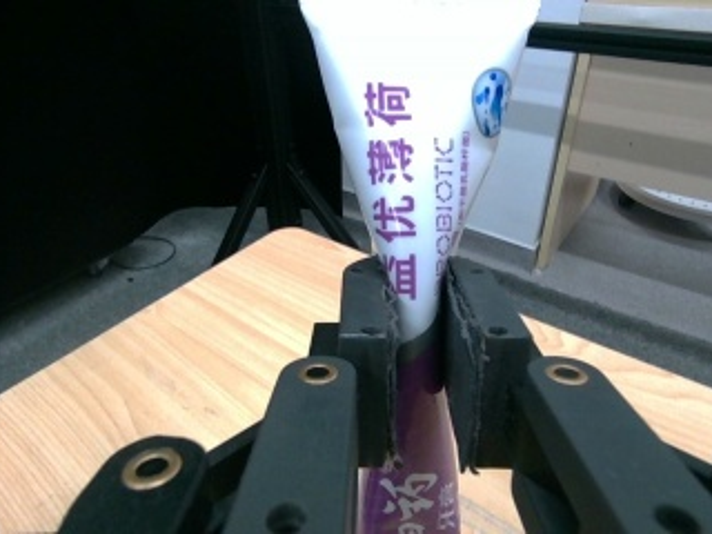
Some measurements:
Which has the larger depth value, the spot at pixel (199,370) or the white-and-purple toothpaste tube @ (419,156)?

the spot at pixel (199,370)

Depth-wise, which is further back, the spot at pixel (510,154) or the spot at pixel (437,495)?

the spot at pixel (510,154)

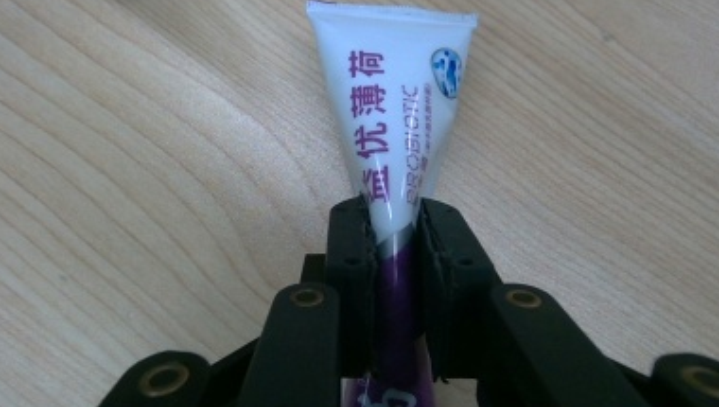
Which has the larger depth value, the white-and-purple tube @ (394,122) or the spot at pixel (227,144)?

the spot at pixel (227,144)

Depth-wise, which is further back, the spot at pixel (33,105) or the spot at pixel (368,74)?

the spot at pixel (33,105)

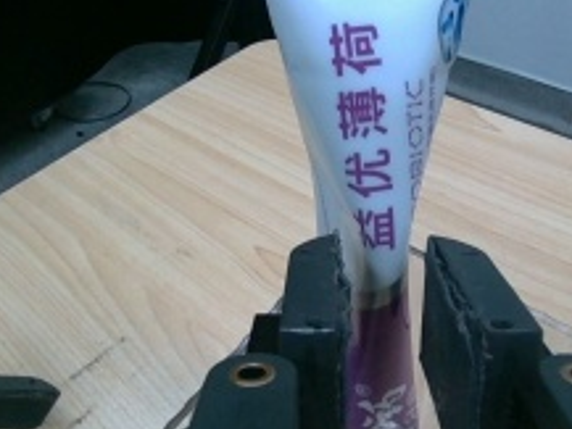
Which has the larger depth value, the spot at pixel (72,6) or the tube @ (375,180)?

the spot at pixel (72,6)

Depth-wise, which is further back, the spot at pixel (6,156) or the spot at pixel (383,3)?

the spot at pixel (6,156)

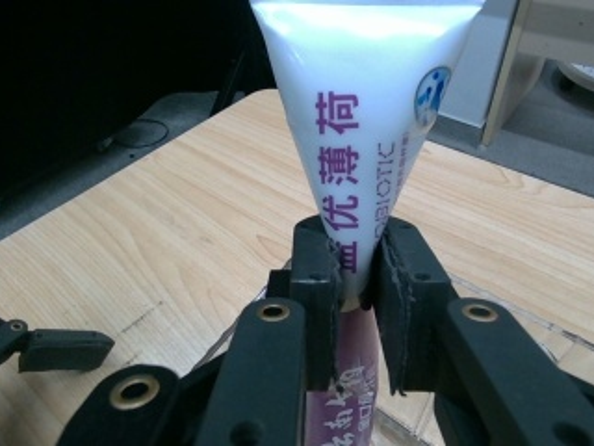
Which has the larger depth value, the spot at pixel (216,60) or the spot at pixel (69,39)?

the spot at pixel (216,60)

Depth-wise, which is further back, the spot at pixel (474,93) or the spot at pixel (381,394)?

the spot at pixel (474,93)

